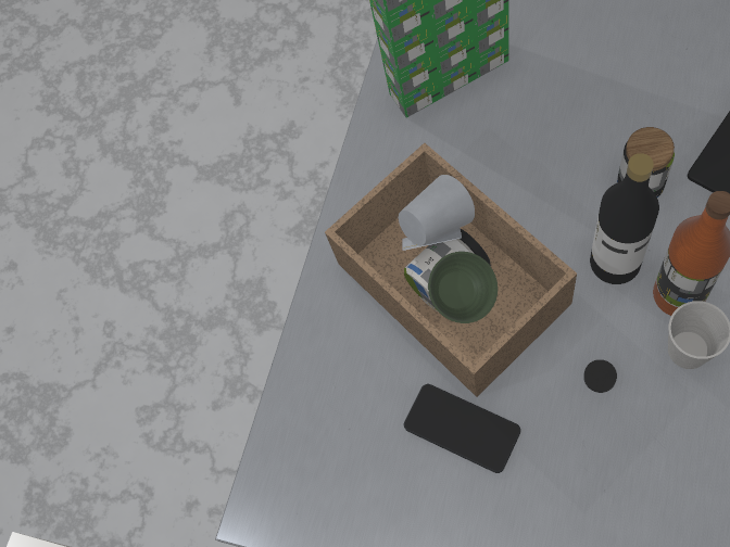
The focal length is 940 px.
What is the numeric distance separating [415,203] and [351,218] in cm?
10.3

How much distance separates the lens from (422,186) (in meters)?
1.459

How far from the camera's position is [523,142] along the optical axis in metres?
1.498

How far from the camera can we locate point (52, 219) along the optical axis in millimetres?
2379

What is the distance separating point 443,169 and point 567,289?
25.1cm

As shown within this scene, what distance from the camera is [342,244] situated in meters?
1.342

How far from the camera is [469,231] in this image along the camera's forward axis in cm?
144.9

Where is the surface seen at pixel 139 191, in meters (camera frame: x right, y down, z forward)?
(-0.559, -0.204, 2.375)

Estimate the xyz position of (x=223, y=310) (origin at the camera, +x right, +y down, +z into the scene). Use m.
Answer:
(-0.330, 0.087, 2.219)

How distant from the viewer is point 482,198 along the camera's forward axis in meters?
1.338

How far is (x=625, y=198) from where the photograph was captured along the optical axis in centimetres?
118.3

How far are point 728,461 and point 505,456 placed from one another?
30.3 cm

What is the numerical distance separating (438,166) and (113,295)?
1157 millimetres

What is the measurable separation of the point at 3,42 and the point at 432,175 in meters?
1.673

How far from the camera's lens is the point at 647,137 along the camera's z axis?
1.344 m

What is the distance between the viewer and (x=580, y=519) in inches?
49.93

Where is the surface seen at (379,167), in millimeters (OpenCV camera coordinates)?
(24, -170, 1518)
